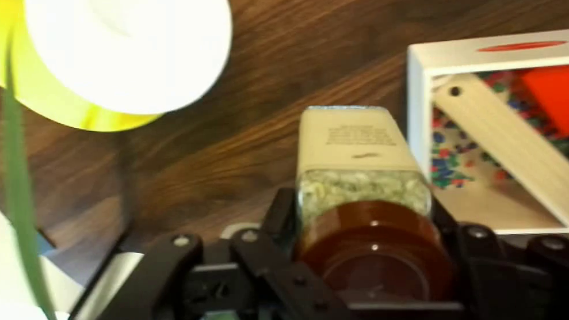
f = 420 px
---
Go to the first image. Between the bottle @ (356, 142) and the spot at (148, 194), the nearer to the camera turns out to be the bottle @ (356, 142).
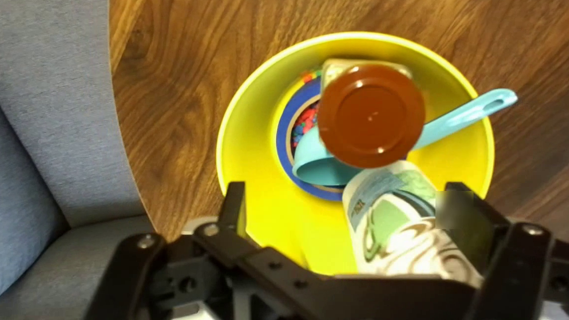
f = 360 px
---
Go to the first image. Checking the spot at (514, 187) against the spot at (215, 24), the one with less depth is the spot at (215, 24).
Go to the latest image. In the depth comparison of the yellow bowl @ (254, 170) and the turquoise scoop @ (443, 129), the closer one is the turquoise scoop.
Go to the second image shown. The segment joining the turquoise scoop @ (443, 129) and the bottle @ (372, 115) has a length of fifty-five millimetres.
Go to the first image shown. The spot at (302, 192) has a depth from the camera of one hundred forty millimetres.
